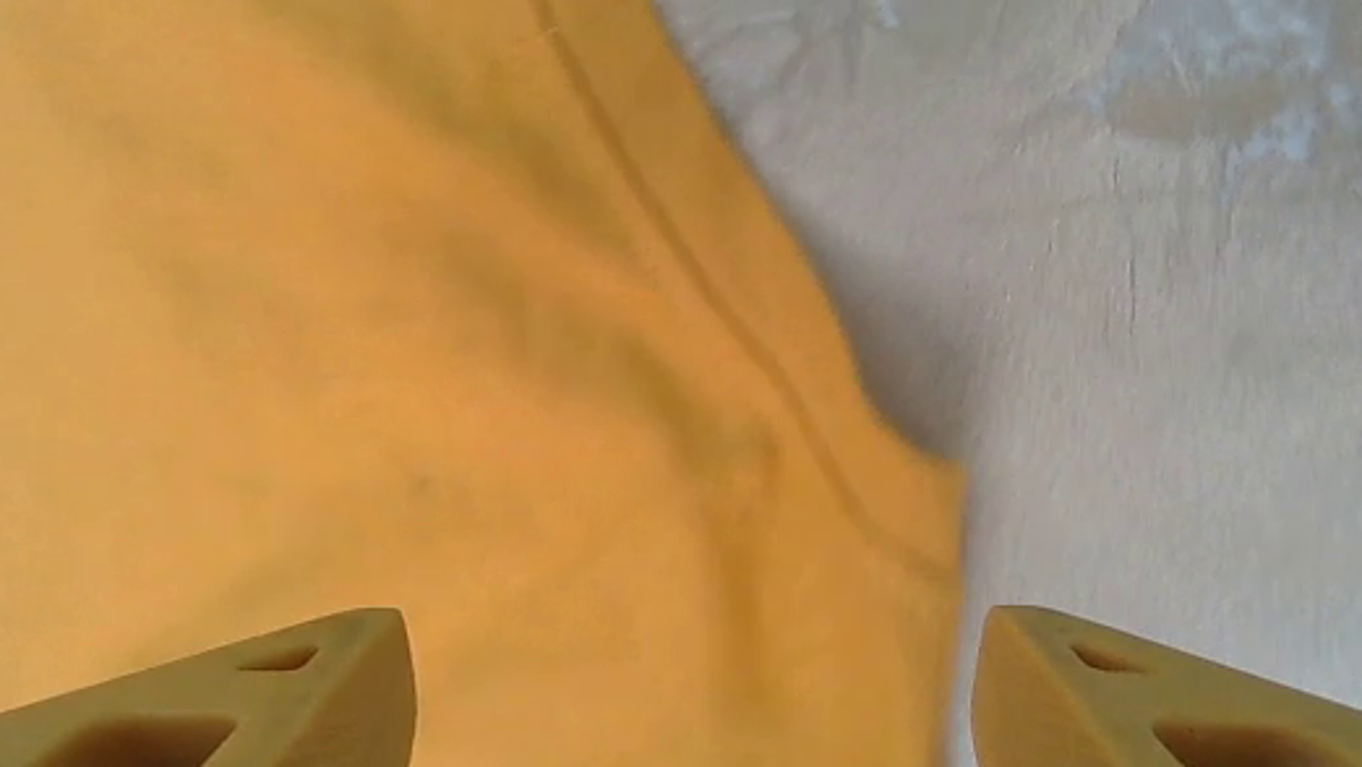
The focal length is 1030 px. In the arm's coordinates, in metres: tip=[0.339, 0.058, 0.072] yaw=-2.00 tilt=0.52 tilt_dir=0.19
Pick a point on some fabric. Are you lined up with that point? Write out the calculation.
Fabric: pixel (324, 259)
Spot straight below the gripper: (834, 489)
Offset right in the image ≈ -0.095 m
Offset up in the image ≈ 0.034 m
Image right, in the arm's axes = (cos(yaw), sin(yaw)) = (cos(-2.00), sin(-2.00)) = (-0.416, -0.909)
Image up, in the arm's axes = (-sin(yaw), cos(yaw)) = (0.909, -0.416)
Move = offset right × image right + offset up × image up = -0.095 × (-0.416, -0.909) + 0.034 × (0.909, -0.416) = (0.070, 0.072) m
Target = tip + move = (0.339, 0.058) + (0.070, 0.072) = (0.409, 0.130) m
Distance to move = √(0.070² + 0.072²) = 0.100 m
Lined up (within 0.02 m)? 0.100 ≥ 0.02, so no
